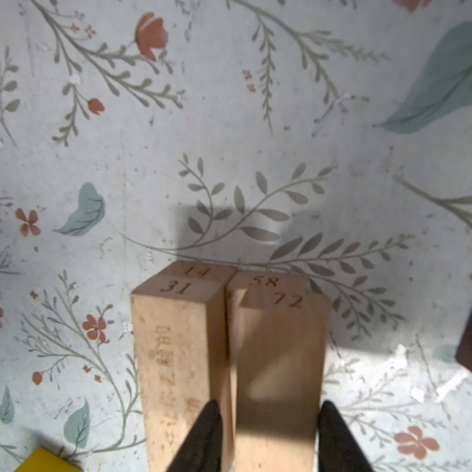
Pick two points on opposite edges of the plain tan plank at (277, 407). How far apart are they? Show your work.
True size ≈ 2.3 cm
Edges: (237, 403), (317, 412)
Size in the image = √((317 - 237)² + (412 - 403)²) = 81 px
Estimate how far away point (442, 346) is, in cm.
10.5
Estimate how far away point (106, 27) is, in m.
0.10
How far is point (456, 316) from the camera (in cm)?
10.1
